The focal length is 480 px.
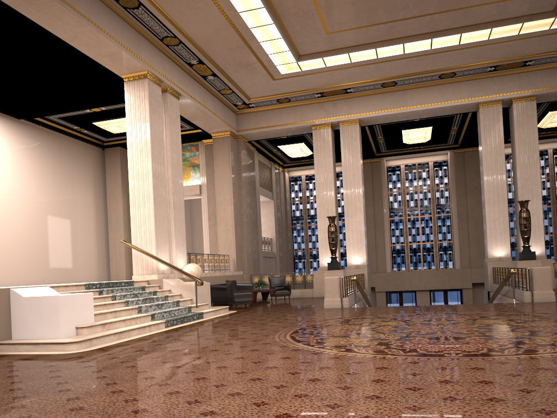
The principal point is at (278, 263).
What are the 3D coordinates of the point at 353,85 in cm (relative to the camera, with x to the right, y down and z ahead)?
(256, -611, 1642)

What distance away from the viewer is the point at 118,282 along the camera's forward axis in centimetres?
1114

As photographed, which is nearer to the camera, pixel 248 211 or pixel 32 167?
pixel 32 167

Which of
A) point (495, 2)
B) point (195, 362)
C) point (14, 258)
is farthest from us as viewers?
point (14, 258)

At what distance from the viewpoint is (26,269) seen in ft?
50.8

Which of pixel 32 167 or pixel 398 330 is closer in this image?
pixel 398 330

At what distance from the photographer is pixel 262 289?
15190mm

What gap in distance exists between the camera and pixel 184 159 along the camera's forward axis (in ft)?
63.4

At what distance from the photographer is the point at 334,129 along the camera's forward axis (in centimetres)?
1846

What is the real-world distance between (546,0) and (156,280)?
12.1 meters

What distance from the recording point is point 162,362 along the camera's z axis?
5705 millimetres

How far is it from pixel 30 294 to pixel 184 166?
12.4 m

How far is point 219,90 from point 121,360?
489 inches

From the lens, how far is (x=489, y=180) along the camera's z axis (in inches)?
636

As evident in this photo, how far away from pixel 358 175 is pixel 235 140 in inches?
195

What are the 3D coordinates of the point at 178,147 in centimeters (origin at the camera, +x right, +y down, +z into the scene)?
(-291, -336, 1388)

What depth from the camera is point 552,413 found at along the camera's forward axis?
121 inches

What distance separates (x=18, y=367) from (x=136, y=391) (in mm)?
2449

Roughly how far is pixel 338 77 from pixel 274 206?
8495mm

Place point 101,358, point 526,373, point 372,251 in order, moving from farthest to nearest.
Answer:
1. point 372,251
2. point 101,358
3. point 526,373

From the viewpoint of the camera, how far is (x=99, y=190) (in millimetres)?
19297

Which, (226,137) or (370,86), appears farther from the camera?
(226,137)

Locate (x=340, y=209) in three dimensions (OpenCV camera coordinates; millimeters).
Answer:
(3236, -2816, 24899)
